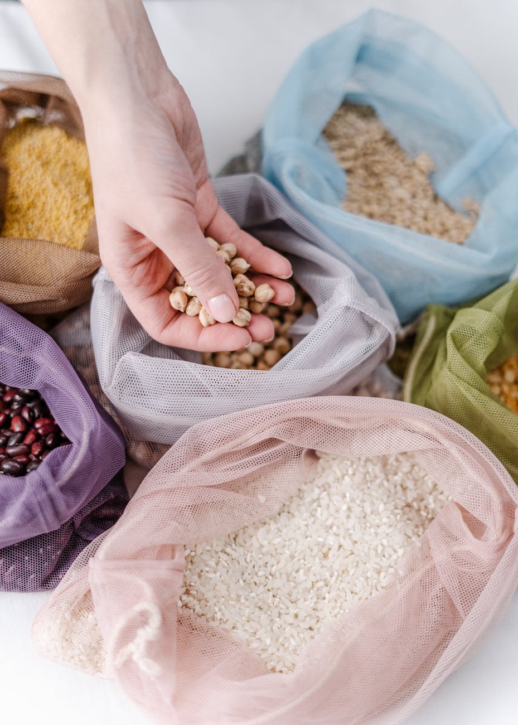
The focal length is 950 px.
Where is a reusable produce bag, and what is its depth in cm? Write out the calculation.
Pixel: (210, 390)
Endpoints: (103, 390), (373, 279)
Apparent size = √((373 - 103)² + (390 - 279)²) = 292 px
Physical size ≈ 15.5 cm
Depth = focal length × physical size / apparent size = 950 × 15.5 / 292 = 50.4 cm
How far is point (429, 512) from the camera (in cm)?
51.2
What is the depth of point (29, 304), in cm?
51.3
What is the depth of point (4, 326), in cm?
49.1
